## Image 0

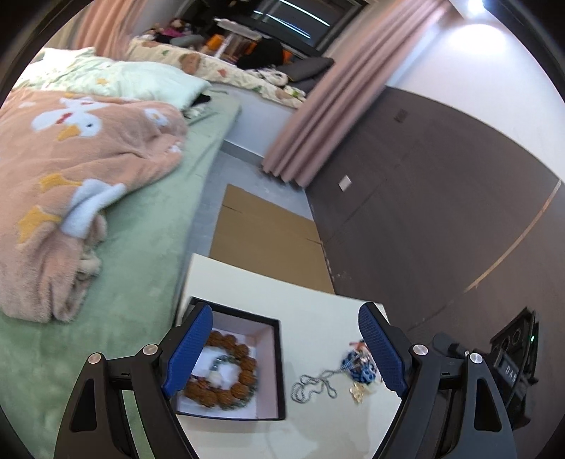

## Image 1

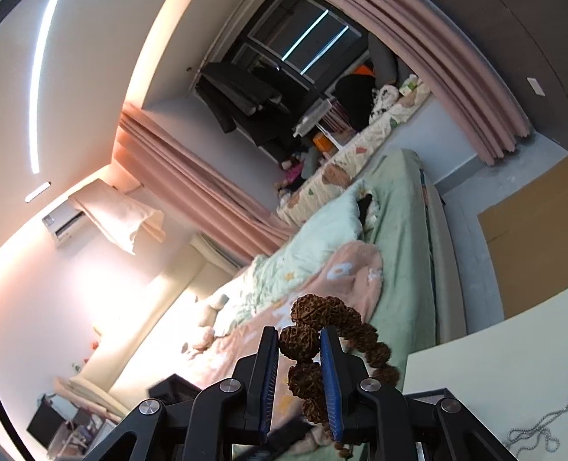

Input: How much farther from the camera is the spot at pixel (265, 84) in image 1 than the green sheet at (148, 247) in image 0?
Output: 194.8cm
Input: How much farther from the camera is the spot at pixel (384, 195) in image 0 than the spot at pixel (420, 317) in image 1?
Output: 55.8cm
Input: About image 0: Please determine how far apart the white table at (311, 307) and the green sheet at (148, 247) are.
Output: about 27.4cm
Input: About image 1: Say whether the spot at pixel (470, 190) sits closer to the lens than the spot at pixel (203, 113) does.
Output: yep
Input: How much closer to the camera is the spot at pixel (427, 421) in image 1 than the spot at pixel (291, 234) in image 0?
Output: 123.0cm
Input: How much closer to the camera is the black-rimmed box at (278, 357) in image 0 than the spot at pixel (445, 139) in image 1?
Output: 113.7cm
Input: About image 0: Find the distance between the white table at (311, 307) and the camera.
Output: about 35.8cm
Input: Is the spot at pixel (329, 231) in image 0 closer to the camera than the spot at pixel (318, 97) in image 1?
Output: yep
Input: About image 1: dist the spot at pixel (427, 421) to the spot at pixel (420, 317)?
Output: about 49.1cm
